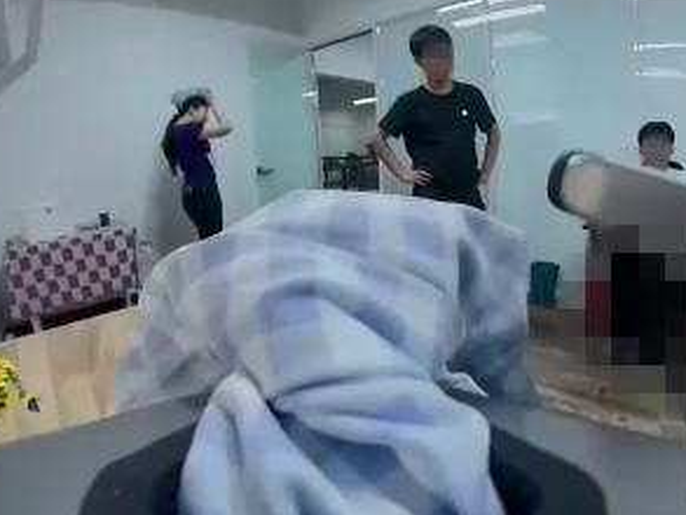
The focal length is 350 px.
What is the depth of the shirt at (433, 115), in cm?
189.7
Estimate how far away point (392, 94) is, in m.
3.152
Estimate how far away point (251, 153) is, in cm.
336.1
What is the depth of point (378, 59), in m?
3.155
